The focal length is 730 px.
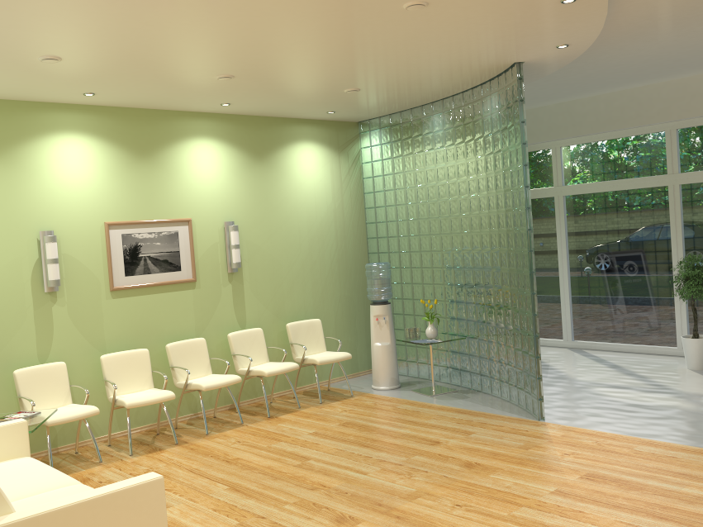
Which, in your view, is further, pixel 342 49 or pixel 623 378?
pixel 623 378

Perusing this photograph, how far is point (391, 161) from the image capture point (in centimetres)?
932

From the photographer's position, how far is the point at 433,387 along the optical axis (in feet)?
27.8

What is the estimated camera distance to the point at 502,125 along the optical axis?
7.34 meters

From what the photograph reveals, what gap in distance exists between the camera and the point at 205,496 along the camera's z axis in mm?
5487

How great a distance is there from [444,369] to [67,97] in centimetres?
516

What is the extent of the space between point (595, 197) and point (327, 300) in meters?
4.05

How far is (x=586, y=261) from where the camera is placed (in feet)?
34.2

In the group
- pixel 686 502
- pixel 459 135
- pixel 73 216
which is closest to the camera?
pixel 686 502

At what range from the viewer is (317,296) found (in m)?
9.20

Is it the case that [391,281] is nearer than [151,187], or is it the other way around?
[151,187]

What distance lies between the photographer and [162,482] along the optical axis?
12.0ft

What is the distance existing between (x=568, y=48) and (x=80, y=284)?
505cm

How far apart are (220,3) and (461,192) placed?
442cm

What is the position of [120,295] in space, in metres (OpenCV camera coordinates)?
(-2.36, 0.32, 7.41)

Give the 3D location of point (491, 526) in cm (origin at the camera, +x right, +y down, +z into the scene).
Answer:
(88, 164, 461)

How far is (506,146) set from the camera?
7.27 metres

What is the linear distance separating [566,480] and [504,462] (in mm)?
596

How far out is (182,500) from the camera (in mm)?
5432

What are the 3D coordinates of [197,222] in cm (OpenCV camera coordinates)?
(-170, -45, 804)

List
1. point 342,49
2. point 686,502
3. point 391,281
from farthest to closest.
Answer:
point 391,281 → point 342,49 → point 686,502

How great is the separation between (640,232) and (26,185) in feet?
24.7

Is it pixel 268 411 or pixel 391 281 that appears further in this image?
pixel 391 281
